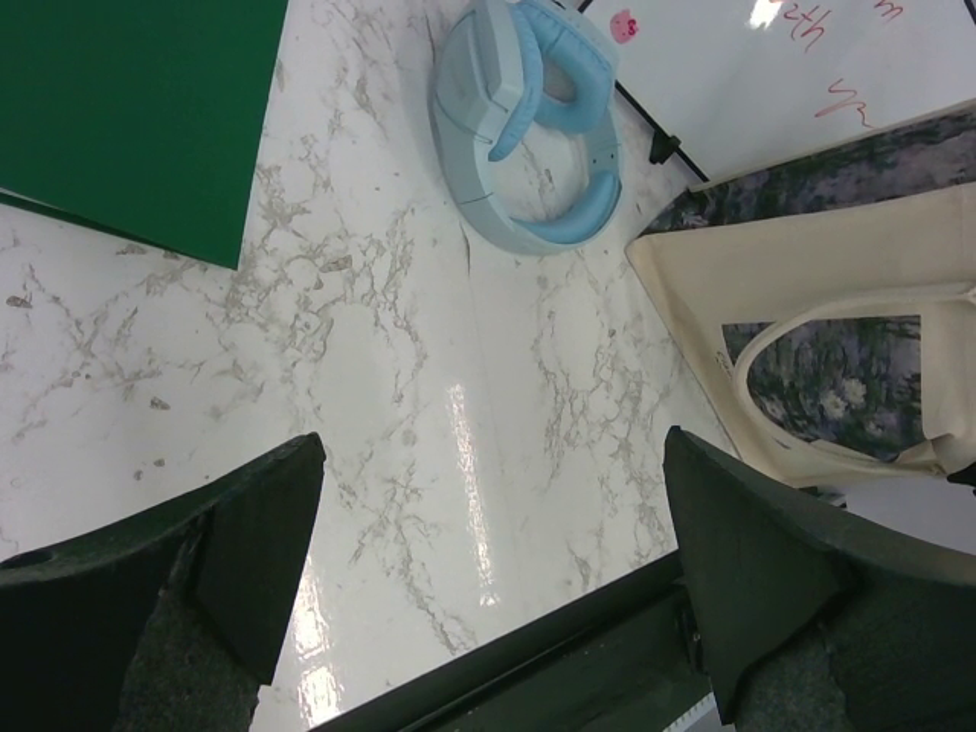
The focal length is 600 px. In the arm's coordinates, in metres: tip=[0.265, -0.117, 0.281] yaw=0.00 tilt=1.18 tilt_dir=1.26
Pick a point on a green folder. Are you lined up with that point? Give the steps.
Green folder: at (133, 102)
Where the gripper would land if it went straight down: (233, 470)
Gap right in the picture ≈ -0.076 m
Gap up in the picture ≈ 0.205 m
Picture right, in the arm's axes = (cos(yaw), sin(yaw)) = (cos(0.00), sin(0.00)) = (1.000, 0.000)
Picture up, in the arm's axes = (-sin(yaw), cos(yaw)) = (0.000, 1.000)
Move = gap right × picture right + gap up × picture up = -0.076 × (1.000, 0.000) + 0.205 × (0.000, 1.000) = (-0.076, 0.205) m
Target = tip + move = (0.265, -0.117) + (-0.076, 0.205) = (0.189, 0.088) m
Distance to move = √((-0.076)² + 0.205²) = 0.219 m
Lined up (within 0.02 m)? 0.219 ≥ 0.02, so no
